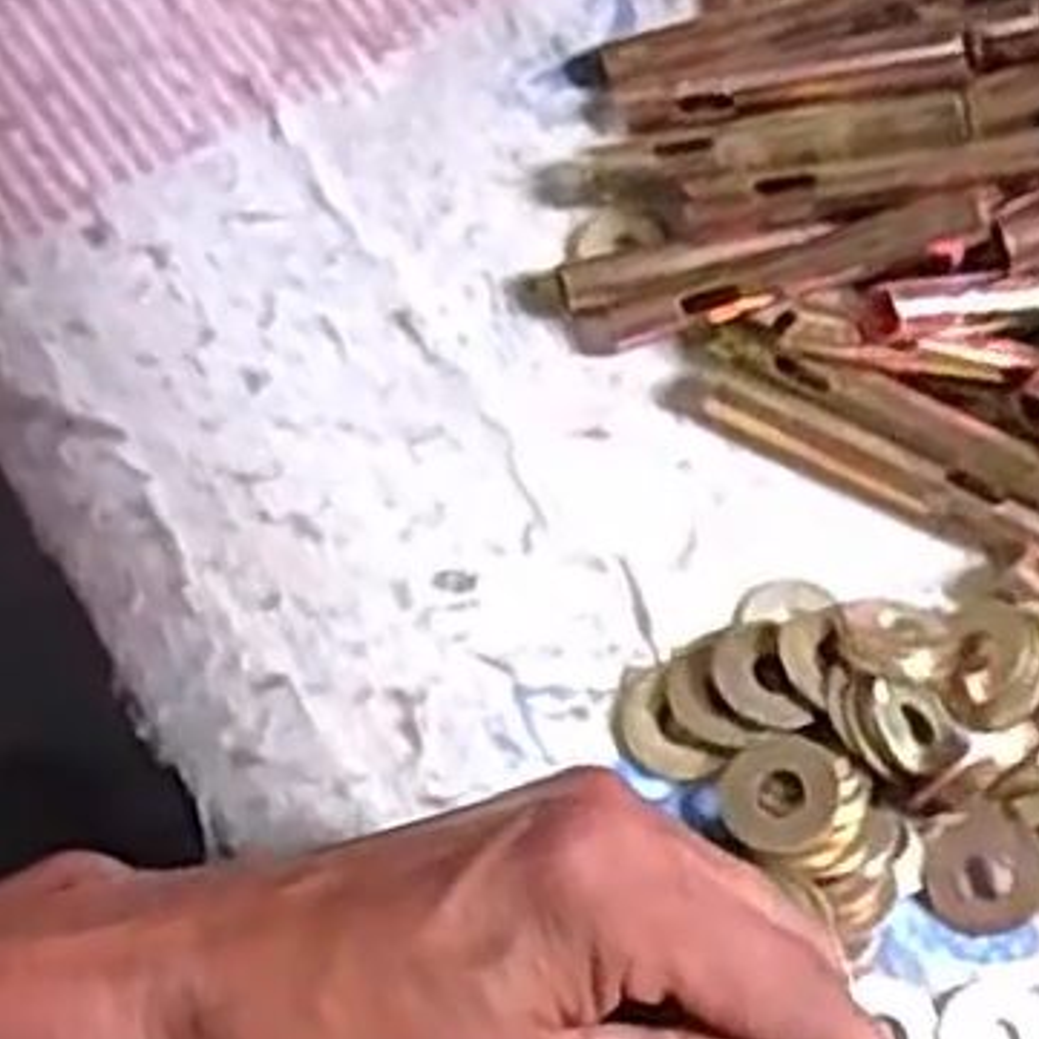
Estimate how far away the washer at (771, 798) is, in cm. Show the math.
Edge pixels: (778, 736), (778, 860)
Actual span ~ 2.5 cm
Span in pixels = 860 - 736 = 124 px
Focal length ~ 2020 px
Depth = focal length * actual span / span in pixels = 2020 * 2.5 / 124 = 40.7 cm
